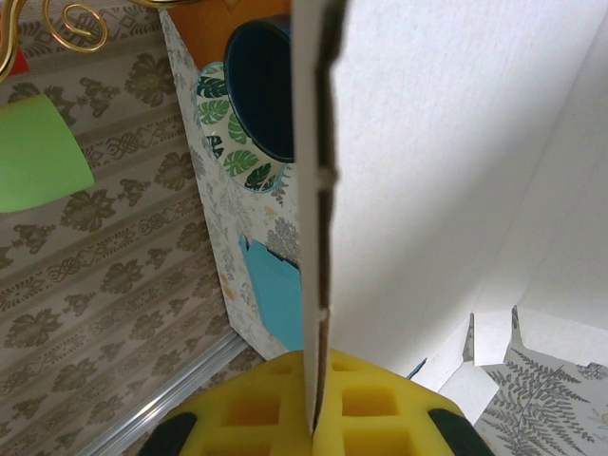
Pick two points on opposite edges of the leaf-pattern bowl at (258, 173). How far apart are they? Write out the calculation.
Actual size ≈ 12.0 cm
Edges: (198, 77), (267, 191)
Size in pixels = √((267 - 198)² + (191 - 77)²) = 133 px
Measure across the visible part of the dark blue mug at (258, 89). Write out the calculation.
Actual size ≈ 8.4 cm
Edges: (256, 20), (260, 148)
Size in pixels = √((260 - 256)² + (148 - 20)²) = 128 px
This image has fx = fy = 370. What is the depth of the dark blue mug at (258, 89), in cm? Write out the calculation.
Distance = focal length × actual size / size in pixels = 370 × 8.4 / 128 = 24.3 cm
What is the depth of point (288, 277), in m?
0.508
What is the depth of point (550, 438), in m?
0.328
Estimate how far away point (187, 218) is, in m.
0.640
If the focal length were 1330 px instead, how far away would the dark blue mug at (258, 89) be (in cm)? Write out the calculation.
Distance = focal length × actual size / size in pixels = 1330 × 8.4 / 128 = 87.3 cm
